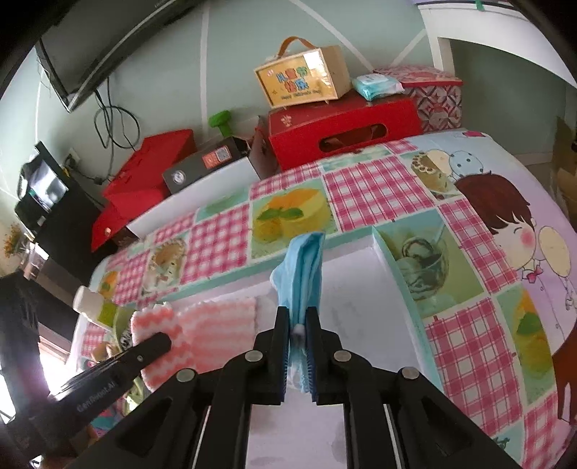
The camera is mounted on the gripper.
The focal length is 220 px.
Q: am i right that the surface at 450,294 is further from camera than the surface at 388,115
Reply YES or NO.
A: NO
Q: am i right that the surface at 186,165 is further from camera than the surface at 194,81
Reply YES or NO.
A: NO
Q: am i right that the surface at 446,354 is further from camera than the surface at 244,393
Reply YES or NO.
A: YES
